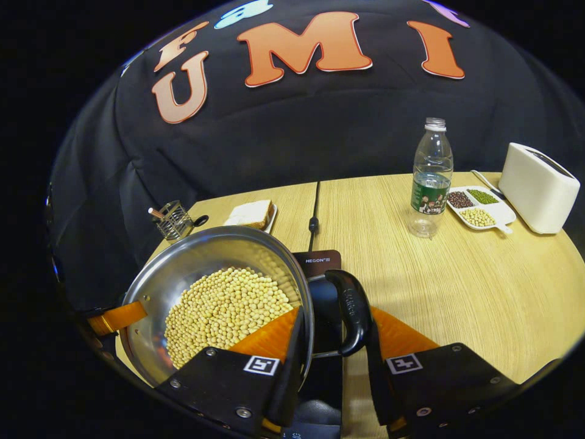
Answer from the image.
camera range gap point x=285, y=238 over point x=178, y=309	6.5 inches.
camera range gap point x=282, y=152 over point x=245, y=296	14.0 inches.
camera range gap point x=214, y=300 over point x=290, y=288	1.4 inches.
